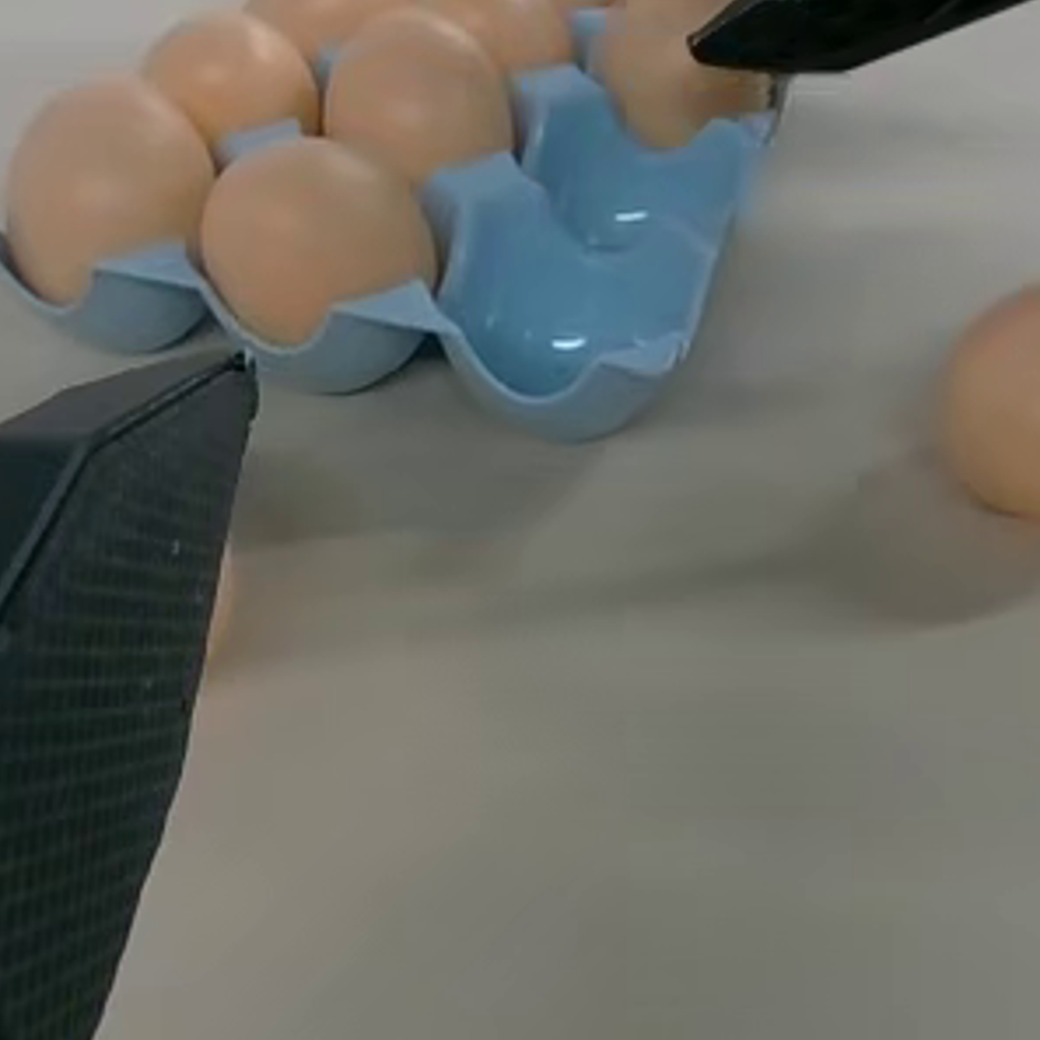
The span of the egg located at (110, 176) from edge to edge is 4.0 centimeters.
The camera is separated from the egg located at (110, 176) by 25.8 centimeters.
